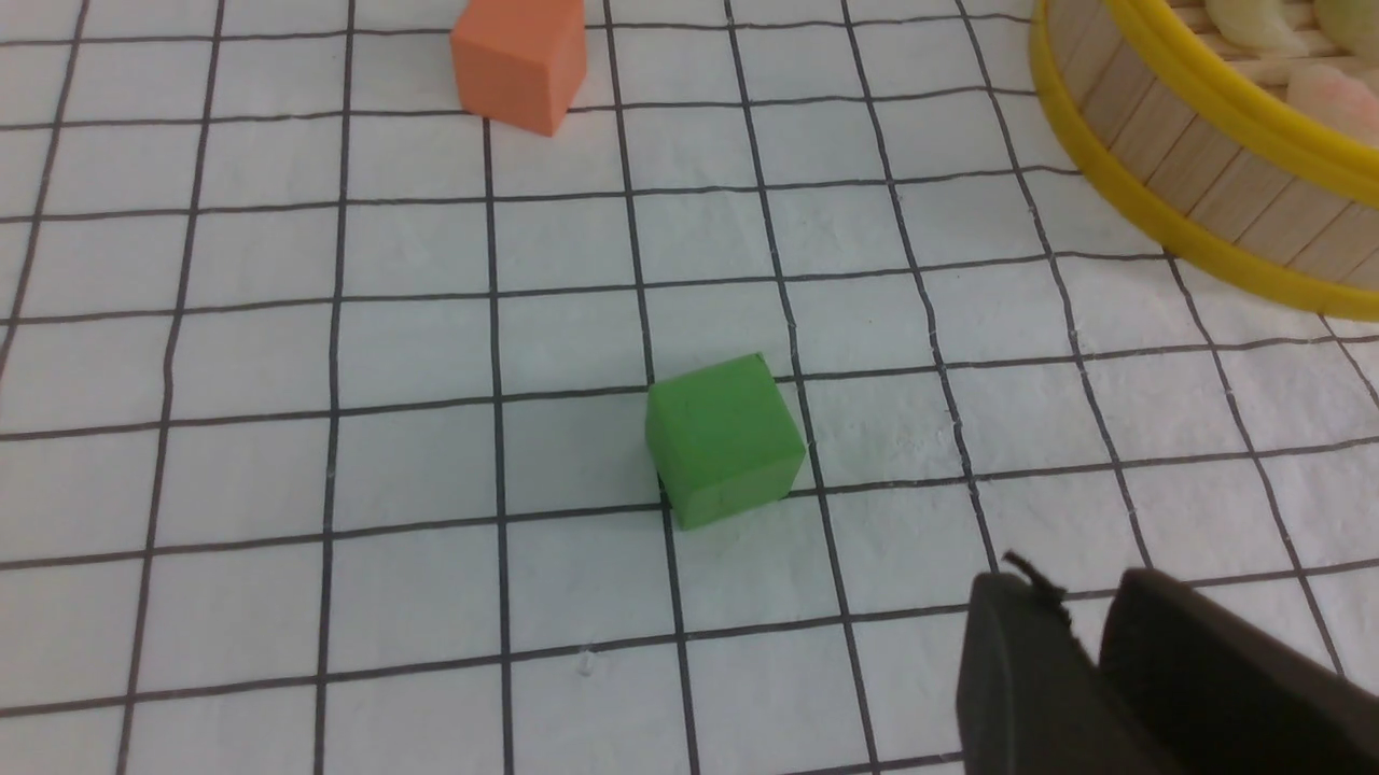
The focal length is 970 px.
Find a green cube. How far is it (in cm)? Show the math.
Position in the image: (725, 442)
Edge pixels: (655, 462), (790, 416)
Span in the image = √((790 − 655)² + (462 − 416)²) = 143 px
True span ≈ 4.2 cm
Distance from the camera = focal length × true span ÷ span in the image = 970 × 4.2 ÷ 143 = 28.5 cm
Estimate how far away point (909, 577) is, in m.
0.295
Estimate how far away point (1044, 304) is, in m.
0.349
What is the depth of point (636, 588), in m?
0.285
